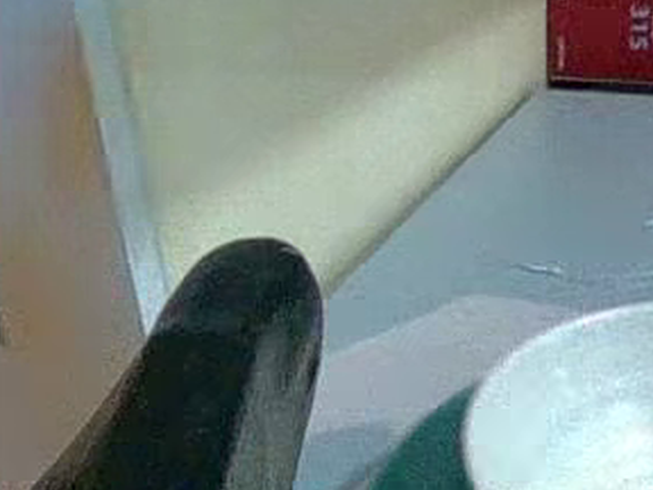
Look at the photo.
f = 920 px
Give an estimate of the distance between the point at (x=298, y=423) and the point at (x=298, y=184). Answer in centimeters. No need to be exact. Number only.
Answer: 41
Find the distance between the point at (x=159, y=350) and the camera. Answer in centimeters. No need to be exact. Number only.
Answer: 8
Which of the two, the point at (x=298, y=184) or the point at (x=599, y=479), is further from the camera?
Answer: point at (x=298, y=184)
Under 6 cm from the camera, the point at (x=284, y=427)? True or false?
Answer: False
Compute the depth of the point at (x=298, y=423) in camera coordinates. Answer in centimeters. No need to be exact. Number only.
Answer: 9
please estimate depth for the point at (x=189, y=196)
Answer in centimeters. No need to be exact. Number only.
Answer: 41
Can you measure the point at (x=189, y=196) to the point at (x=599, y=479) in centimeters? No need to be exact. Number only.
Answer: 21
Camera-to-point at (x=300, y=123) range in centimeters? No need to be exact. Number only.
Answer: 49
